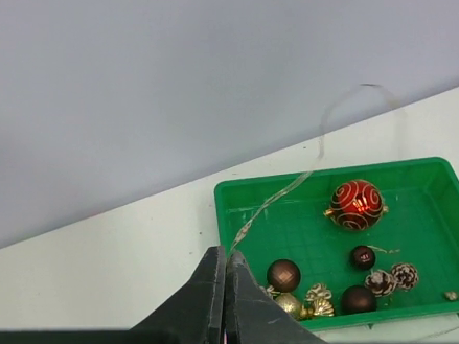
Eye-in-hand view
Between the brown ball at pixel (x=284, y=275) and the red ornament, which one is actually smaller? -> brown ball
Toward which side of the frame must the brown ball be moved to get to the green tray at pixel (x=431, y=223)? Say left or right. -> right
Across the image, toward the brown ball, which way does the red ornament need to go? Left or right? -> left
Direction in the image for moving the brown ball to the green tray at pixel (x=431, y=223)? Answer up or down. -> up
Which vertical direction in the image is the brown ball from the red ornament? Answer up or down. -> down
